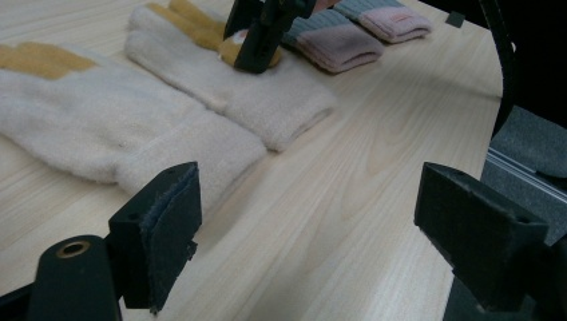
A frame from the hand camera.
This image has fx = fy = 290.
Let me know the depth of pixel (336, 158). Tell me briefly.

202 mm, roughly.

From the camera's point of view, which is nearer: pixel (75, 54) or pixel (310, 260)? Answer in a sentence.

Pixel (310, 260) is nearer.

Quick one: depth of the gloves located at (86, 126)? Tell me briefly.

Around 168 mm.

